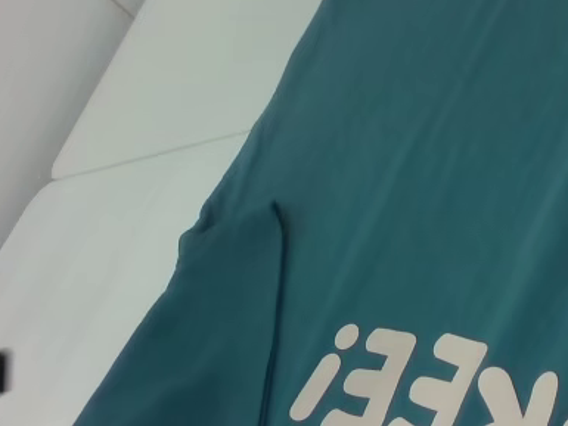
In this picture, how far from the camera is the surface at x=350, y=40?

about 59.0 cm

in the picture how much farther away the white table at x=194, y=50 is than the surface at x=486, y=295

about 41.8 cm

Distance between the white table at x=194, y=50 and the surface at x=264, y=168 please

about 25.2 cm

